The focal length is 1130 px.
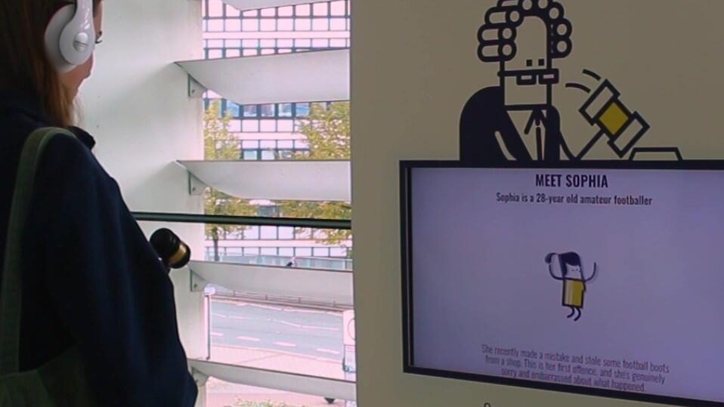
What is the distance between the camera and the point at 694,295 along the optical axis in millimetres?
2768

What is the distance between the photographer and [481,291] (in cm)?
318

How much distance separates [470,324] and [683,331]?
2.15ft

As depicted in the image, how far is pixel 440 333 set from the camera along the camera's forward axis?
328cm

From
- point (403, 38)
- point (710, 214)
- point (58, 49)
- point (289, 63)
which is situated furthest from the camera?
point (289, 63)

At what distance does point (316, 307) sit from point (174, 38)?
1.52m

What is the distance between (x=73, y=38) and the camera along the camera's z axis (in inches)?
77.6

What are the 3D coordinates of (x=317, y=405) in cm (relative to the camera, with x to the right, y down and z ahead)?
(-19, 86, 482)

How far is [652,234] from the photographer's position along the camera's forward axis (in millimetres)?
2838

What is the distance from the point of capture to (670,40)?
2.86 meters

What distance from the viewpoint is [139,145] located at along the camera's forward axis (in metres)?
5.18

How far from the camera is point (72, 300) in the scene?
5.61ft

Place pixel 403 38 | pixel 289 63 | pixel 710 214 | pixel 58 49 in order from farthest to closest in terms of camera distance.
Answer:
pixel 289 63 > pixel 403 38 > pixel 710 214 > pixel 58 49

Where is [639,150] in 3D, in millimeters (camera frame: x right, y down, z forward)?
(721, -138, 2898)

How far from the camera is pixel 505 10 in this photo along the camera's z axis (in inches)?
125

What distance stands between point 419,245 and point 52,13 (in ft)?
5.23

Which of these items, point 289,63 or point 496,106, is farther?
point 289,63

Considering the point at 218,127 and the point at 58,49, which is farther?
the point at 218,127

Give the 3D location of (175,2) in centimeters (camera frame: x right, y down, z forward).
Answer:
(-85, -92, 529)

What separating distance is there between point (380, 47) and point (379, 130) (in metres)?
0.25

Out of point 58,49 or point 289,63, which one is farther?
point 289,63

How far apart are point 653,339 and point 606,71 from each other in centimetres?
72

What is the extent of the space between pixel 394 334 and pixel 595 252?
76 centimetres
